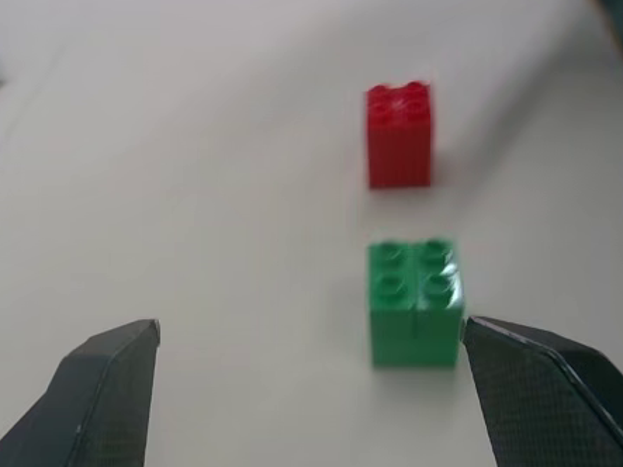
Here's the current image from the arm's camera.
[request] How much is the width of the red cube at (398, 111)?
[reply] 2.8 centimeters
